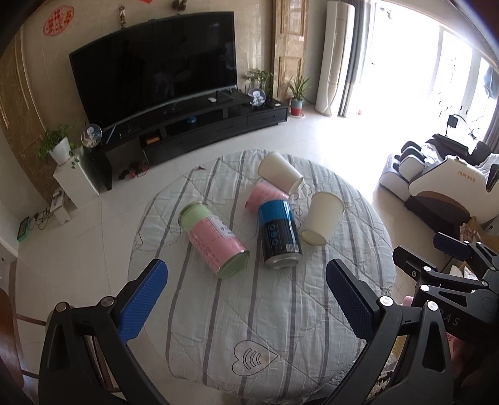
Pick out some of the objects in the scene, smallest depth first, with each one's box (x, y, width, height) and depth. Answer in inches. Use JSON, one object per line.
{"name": "pink and green can", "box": [178, 202, 72, 77], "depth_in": 11.4}
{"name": "pink object", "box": [189, 215, 60, 63], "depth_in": 11.5}
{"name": "blue and black can", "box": [258, 200, 45, 69], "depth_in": 11.5}
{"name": "white paper cup", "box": [301, 192, 43, 54], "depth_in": 13.3}
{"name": "pink object", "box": [245, 178, 44, 35], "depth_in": 14.5}
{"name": "white paper cup", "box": [258, 152, 46, 42], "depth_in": 16.5}
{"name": "black tv stand", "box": [85, 90, 203, 100], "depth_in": 60.4}
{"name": "green potted plant", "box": [246, 69, 28, 28], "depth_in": 73.7}
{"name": "green potted plant", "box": [288, 75, 21, 41], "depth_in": 81.2}

